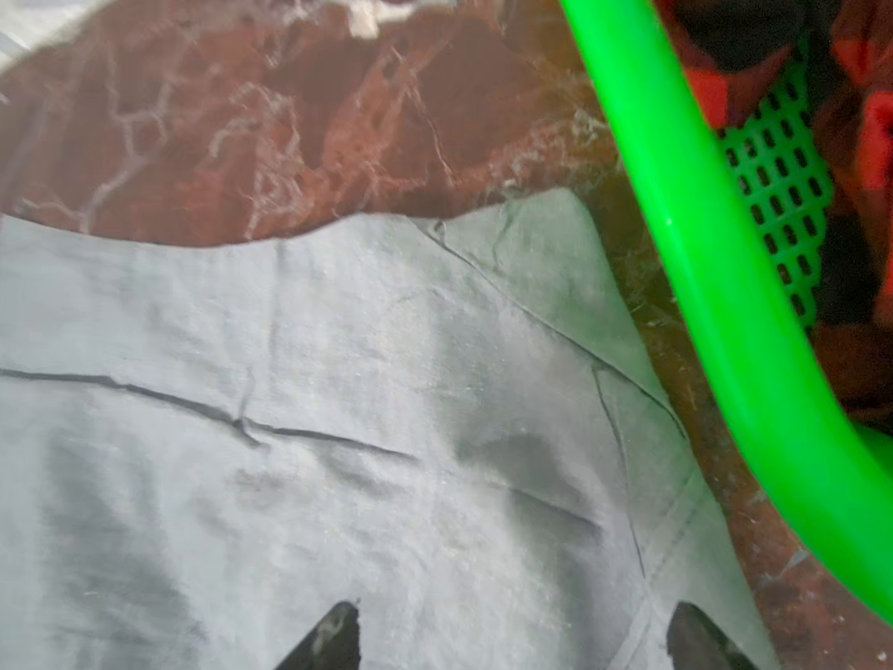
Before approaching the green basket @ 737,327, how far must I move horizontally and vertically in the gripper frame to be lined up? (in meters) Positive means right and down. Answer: [+0.042, -0.061]
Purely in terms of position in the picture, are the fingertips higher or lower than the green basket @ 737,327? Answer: lower
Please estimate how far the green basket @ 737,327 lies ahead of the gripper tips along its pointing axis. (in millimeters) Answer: 10
